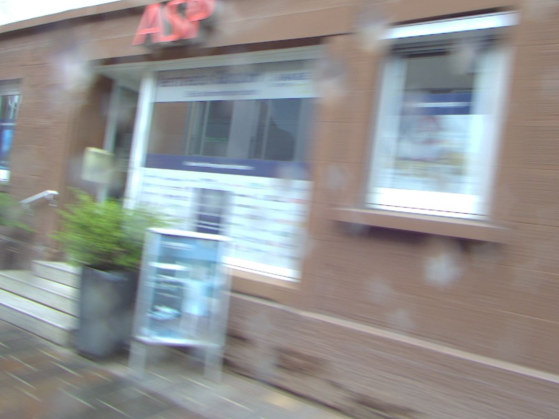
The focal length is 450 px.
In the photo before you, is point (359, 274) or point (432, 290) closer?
point (432, 290)

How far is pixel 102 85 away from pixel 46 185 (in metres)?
1.43

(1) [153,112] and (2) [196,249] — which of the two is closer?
(2) [196,249]

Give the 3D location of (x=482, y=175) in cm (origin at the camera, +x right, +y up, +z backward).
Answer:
(148, 24, -319)

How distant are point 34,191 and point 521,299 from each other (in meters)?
5.87

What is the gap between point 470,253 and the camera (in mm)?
2987

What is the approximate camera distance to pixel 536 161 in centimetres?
281

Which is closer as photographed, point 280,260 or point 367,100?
point 367,100

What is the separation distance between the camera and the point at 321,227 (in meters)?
3.68

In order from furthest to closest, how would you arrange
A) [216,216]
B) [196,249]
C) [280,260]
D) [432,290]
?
1. [216,216]
2. [280,260]
3. [196,249]
4. [432,290]

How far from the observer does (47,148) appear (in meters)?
6.08

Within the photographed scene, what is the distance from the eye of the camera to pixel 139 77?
19.5 ft

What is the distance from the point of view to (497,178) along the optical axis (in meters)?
2.93

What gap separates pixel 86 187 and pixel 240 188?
258 cm

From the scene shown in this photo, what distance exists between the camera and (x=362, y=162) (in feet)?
11.7

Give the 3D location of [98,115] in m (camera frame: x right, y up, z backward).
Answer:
(-2.33, 1.17, -6.13)

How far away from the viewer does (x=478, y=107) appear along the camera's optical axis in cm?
326

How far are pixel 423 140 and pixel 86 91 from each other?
174 inches

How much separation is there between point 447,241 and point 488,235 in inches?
11.5

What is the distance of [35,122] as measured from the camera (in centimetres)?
645

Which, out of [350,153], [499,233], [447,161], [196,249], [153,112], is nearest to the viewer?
[499,233]

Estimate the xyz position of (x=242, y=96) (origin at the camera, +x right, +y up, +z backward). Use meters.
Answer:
(-0.36, 1.09, -4.65)

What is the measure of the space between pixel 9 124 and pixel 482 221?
6.81 metres
